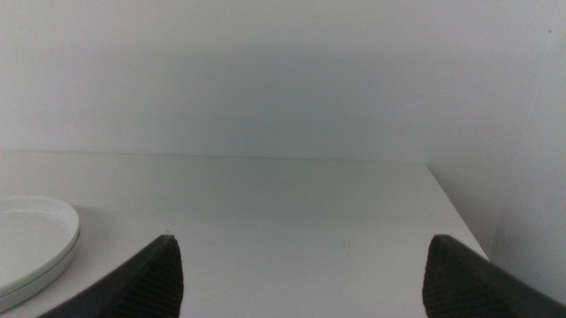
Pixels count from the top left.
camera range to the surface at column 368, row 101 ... 24 inches
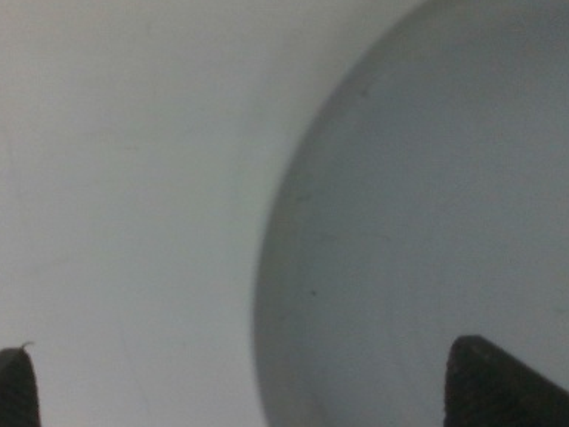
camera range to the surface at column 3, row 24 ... 6 inches
